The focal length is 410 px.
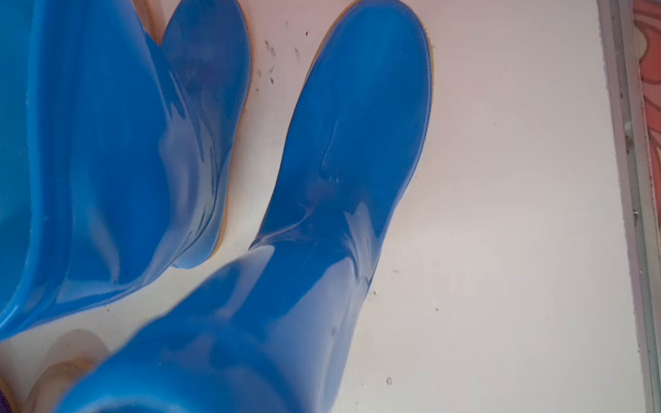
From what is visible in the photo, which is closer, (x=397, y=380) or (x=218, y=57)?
(x=218, y=57)

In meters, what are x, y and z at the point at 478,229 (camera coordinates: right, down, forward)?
(0.129, 0.020, 0.388)

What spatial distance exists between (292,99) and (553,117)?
23.7cm

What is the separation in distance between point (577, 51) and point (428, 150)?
0.513ft

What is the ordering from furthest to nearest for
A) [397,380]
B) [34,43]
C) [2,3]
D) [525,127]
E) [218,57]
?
[525,127], [397,380], [218,57], [2,3], [34,43]

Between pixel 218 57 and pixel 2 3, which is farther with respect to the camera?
pixel 218 57

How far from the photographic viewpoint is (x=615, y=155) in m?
0.398

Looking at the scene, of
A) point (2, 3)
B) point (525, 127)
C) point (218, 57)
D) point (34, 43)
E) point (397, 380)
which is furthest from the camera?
point (525, 127)

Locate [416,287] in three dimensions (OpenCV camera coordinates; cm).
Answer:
(7.4, 6.8, 38.1)

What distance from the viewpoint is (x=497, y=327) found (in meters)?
0.381

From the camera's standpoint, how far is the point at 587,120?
399 mm

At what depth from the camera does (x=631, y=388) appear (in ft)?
1.246

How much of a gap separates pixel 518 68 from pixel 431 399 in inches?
11.42

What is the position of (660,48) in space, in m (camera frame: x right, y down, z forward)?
(0.303, -0.137, 0.428)

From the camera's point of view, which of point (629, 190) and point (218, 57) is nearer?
point (218, 57)

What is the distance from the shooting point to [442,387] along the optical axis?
0.374 m

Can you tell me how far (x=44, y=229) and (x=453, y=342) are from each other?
1.135 feet

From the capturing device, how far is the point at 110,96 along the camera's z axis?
5.79 inches

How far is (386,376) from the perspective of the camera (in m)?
0.373

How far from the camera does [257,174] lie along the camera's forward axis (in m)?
0.384

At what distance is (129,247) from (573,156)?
38.1cm

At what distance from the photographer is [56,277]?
0.382 feet

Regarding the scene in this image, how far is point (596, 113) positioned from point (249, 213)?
323mm
